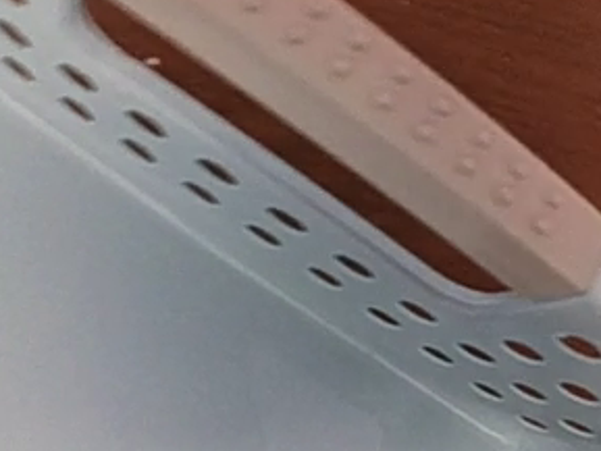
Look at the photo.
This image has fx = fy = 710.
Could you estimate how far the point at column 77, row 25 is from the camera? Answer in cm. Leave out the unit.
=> 9.8
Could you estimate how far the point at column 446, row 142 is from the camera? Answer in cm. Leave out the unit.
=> 8.4
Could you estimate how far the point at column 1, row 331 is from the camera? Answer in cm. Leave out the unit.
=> 14.0
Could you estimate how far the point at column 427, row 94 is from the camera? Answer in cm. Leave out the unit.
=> 8.4
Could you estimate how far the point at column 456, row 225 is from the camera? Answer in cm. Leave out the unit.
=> 9.0
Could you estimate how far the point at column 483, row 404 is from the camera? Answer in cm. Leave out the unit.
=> 15.0
